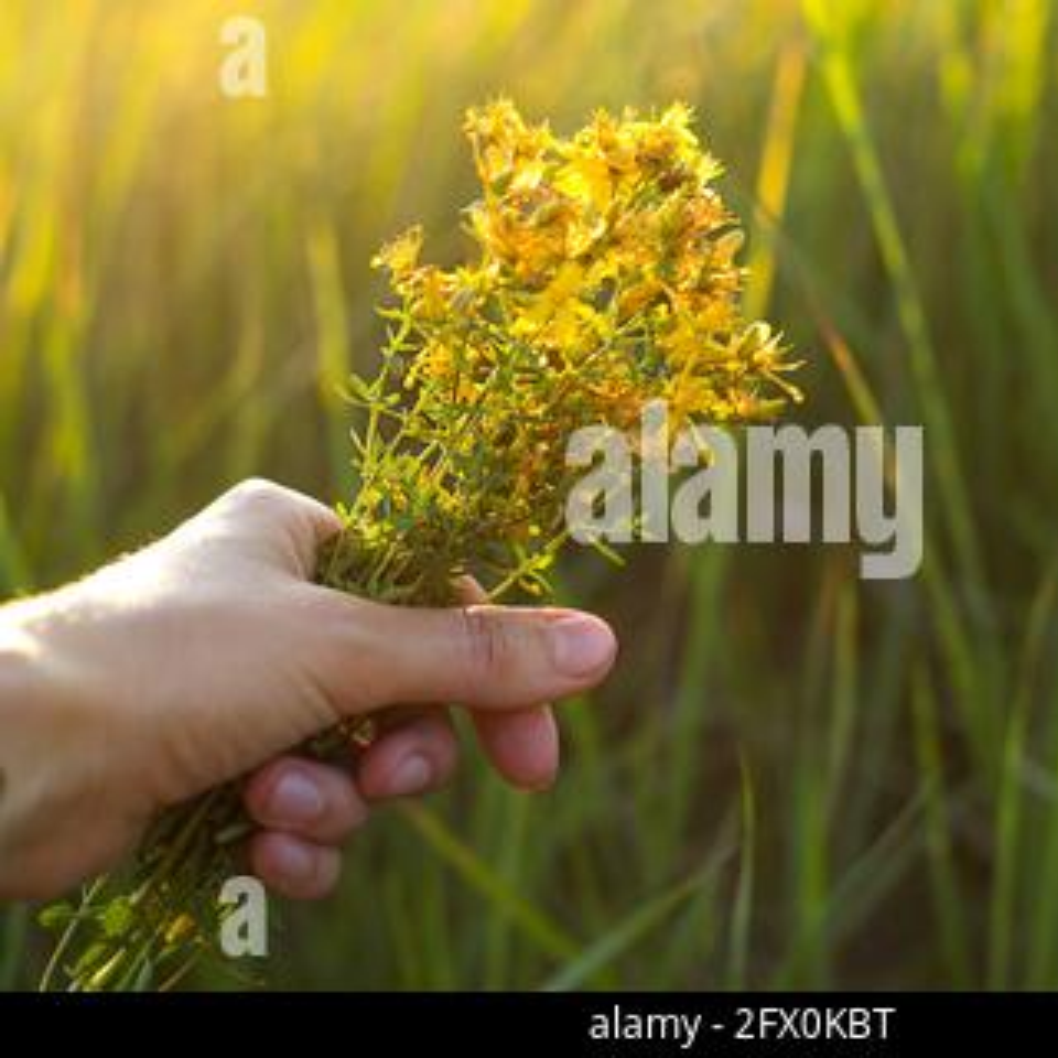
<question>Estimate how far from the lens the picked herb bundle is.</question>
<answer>88.3 centimeters.</answer>
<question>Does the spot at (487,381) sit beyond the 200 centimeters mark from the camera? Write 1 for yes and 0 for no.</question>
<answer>0</answer>
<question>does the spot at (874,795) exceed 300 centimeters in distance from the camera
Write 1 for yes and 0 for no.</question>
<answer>0</answer>
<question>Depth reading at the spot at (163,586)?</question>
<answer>89.9 centimeters.</answer>
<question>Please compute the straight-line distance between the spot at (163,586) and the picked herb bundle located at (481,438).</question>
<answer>9.9 centimeters.</answer>
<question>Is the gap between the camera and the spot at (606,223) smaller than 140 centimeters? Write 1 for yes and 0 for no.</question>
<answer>1</answer>
